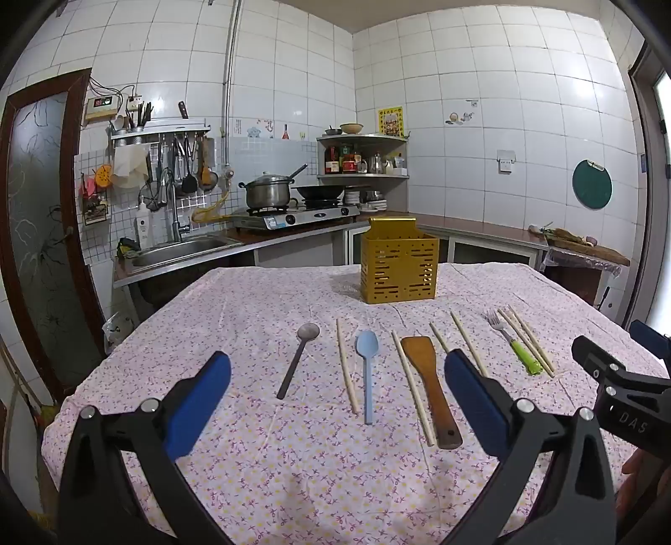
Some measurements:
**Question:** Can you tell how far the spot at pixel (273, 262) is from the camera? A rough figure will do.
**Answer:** It's about 123 centimetres away.

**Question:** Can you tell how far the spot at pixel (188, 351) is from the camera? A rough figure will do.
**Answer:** It's about 35 centimetres away.

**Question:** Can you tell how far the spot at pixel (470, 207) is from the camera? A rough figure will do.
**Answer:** It's about 173 centimetres away.

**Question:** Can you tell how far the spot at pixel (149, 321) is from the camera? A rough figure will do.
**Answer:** It's about 41 centimetres away.

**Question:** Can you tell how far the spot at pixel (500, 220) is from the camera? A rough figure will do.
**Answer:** It's about 159 centimetres away.

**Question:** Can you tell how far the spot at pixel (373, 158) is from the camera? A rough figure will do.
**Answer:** It's about 187 centimetres away.

